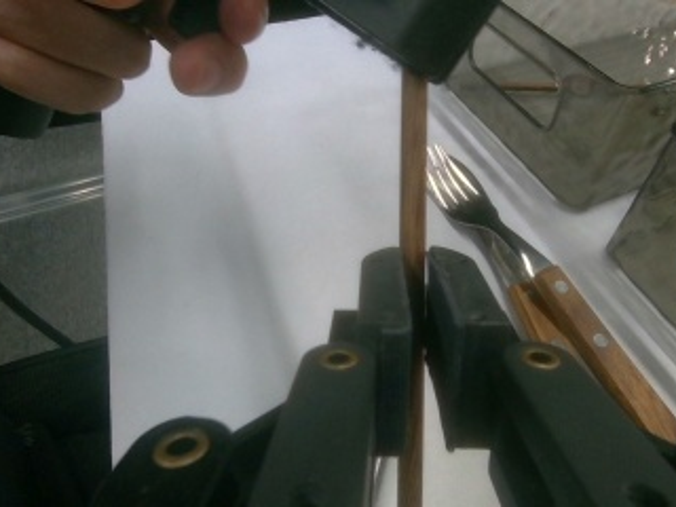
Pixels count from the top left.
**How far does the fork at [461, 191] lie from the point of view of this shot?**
The estimated depth of the fork at [461, 191] from the camera is 25.7 centimeters.

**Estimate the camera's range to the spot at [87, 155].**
From the lens, the spot at [87, 155] is about 131.5 centimeters away.

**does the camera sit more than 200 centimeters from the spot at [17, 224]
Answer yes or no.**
no

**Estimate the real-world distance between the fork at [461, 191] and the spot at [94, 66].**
The spot at [94, 66] lies at a distance from the fork at [461, 191] of about 18.2 centimeters.

